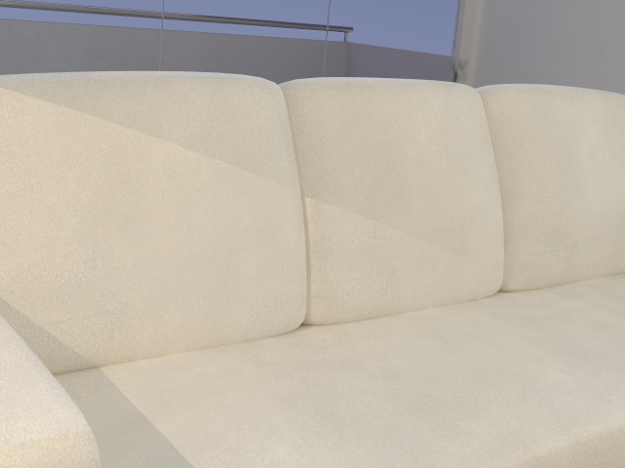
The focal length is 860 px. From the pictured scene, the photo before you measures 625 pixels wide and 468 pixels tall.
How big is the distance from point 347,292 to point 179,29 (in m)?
2.81

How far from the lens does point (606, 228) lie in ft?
7.32

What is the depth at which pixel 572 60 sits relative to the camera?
4.79m

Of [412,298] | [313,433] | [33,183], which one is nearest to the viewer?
[313,433]

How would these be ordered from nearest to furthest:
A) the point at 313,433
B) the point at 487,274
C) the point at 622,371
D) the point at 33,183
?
the point at 313,433 → the point at 33,183 → the point at 622,371 → the point at 487,274

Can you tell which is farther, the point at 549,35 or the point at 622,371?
the point at 549,35

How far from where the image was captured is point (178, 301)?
1.52 m

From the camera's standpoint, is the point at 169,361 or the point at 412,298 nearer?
the point at 169,361

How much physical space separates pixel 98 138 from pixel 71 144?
0.05 meters

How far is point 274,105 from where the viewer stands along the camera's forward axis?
5.57 ft

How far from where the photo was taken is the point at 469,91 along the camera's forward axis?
2.03 metres

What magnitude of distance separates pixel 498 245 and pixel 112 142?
38.0 inches

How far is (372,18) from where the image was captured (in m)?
4.89

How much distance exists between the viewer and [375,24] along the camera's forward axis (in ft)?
16.1

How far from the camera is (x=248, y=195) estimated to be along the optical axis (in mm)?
1611

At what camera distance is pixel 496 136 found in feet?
6.80

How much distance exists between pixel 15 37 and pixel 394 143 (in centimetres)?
254

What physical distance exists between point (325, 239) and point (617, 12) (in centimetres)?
344

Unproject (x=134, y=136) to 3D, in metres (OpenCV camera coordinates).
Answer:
(-0.31, -0.17, 1.50)

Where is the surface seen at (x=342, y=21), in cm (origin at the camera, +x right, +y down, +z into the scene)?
(17, -119, 478)

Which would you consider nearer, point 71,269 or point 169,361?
point 71,269

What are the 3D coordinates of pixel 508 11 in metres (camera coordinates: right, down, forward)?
(1.18, -1.35, 5.13)

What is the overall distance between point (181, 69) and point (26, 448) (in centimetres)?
360
